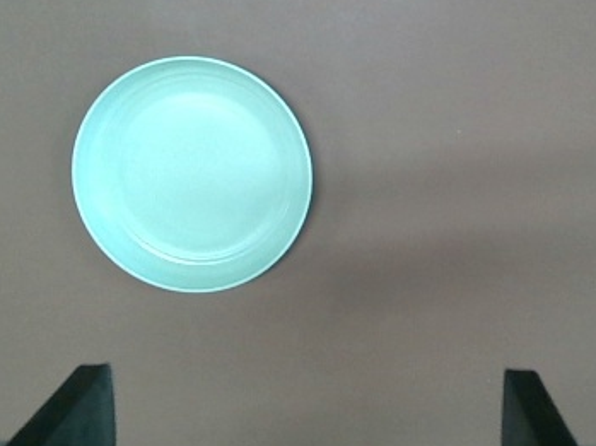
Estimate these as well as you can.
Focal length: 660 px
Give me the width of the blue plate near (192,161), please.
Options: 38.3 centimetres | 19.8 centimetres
19.8 centimetres
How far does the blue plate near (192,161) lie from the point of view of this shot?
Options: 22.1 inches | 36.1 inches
22.1 inches
